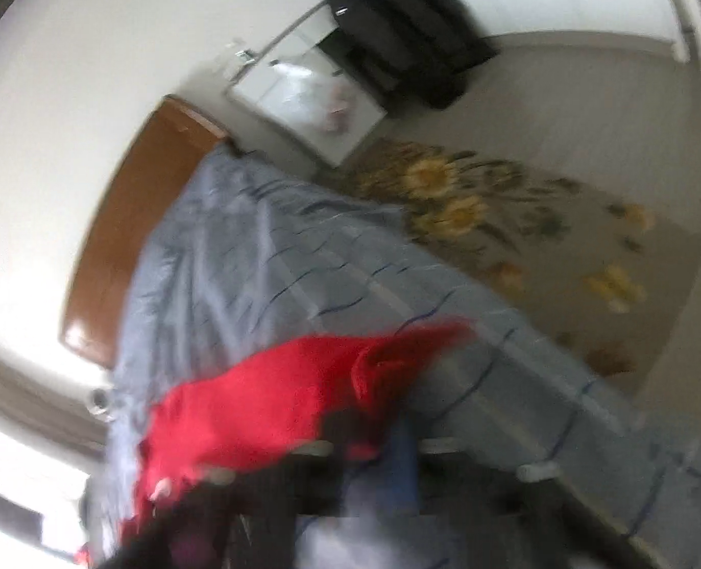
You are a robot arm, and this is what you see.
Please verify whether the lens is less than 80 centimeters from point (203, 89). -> No.
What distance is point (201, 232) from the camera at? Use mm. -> 773
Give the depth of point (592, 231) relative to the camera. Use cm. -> 61.1
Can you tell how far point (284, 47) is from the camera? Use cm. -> 111.6
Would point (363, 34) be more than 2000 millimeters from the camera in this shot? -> No.
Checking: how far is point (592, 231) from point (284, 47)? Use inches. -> 55.9
